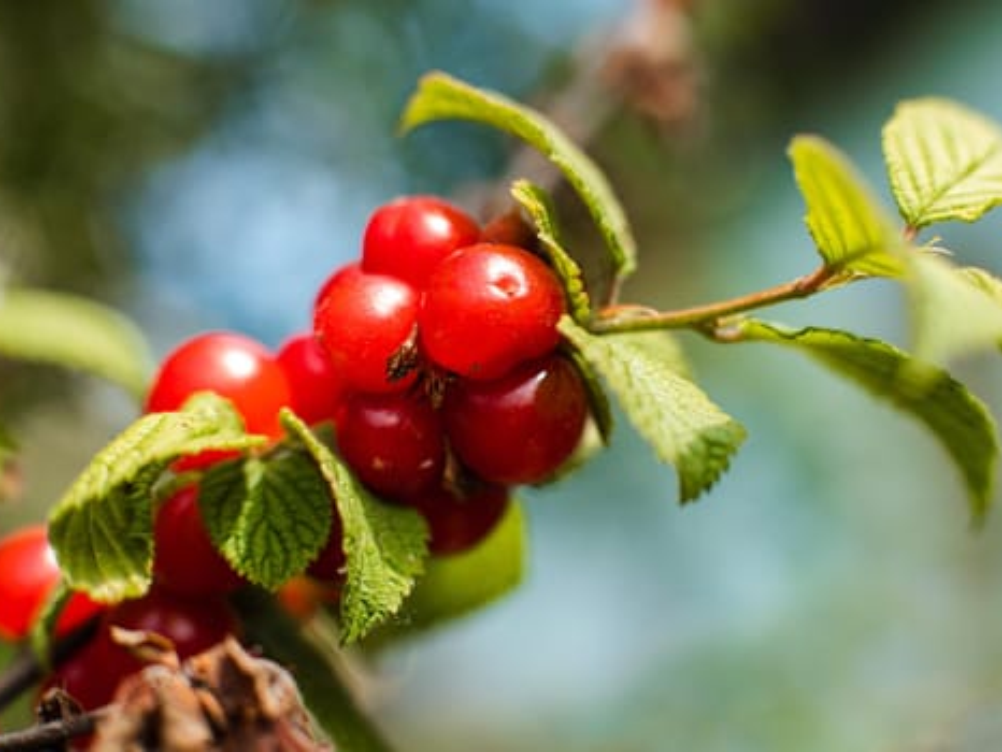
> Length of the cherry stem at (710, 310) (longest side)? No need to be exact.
2 centimeters
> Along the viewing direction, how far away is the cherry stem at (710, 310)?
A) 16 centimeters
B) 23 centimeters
A
